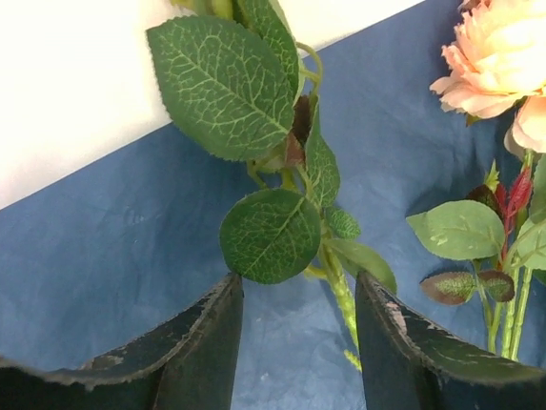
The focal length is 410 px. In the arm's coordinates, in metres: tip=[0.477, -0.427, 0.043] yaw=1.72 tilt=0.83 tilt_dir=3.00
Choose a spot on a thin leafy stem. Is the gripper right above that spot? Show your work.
Thin leafy stem: pixel (338, 280)
Spot straight below the gripper: (279, 268)
Error right in the picture: about 0.020 m
Error up in the picture: about -0.003 m
Picture right, in the arm's axes = (cos(yaw), sin(yaw)) = (cos(1.72), sin(1.72)) = (-0.149, 0.989)
Picture up, in the arm's axes = (-sin(yaw), cos(yaw)) = (-0.989, -0.149)
Move = error right * picture right + error up * picture up = 0.020 * (-0.149, 0.989) + (-0.003) * (-0.989, -0.149) = (0.000, 0.020) m
New position = tip + move = (0.477, -0.427) + (0.000, 0.020) = (0.477, -0.407) m
Distance to move = sqrt(0.000^2 + 0.020^2) = 0.02000 m
Lined up (within 0.02 m)? 0.02000 >= 0.02, so no
